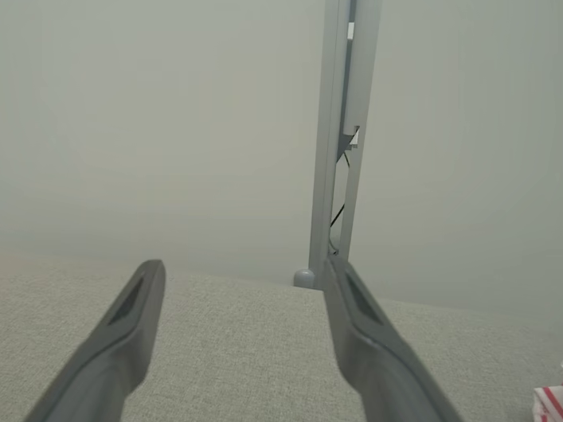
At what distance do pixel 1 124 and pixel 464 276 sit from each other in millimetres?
884

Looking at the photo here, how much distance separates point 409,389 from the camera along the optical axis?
7.1 centimetres

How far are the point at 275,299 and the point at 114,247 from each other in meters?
0.477

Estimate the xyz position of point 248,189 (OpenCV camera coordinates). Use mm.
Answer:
(-59, -37, 685)

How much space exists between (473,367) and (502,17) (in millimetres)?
470

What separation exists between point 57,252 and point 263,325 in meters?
0.622

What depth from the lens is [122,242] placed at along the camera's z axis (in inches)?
29.46

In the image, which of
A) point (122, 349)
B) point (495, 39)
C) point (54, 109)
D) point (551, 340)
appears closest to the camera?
point (122, 349)

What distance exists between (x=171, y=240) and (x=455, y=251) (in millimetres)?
498

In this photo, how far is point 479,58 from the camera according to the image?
1.902ft

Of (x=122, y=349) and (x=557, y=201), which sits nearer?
(x=122, y=349)

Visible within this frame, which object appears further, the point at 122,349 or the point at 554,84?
the point at 554,84

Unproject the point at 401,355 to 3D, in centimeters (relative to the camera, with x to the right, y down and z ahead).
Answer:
(2.3, 2.8, 7.8)

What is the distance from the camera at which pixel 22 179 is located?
734mm

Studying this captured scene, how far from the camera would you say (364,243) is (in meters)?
0.695

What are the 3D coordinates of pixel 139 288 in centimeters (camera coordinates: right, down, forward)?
(-3.5, 1.9, 9.2)

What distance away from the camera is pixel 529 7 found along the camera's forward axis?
55.1cm

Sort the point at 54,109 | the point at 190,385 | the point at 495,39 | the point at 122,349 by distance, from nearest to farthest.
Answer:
1. the point at 122,349
2. the point at 190,385
3. the point at 495,39
4. the point at 54,109

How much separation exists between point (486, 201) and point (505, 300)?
17.8 cm

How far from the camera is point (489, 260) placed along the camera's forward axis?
0.663 metres

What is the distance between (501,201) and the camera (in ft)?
2.075

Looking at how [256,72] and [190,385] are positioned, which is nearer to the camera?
[190,385]

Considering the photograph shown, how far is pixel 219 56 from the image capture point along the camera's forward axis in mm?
626
